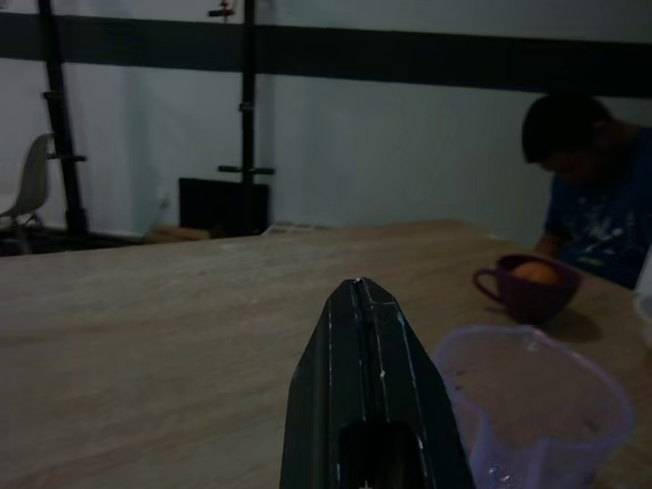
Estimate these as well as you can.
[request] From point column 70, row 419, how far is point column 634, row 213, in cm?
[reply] ~109.7 cm
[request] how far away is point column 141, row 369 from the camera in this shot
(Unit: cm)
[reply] ~36.9 cm
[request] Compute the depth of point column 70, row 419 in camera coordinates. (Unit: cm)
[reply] ~30.9 cm
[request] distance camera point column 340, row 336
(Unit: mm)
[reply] ~81 mm
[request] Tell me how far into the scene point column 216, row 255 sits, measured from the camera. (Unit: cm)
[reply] ~62.9 cm
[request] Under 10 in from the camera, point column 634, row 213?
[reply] no
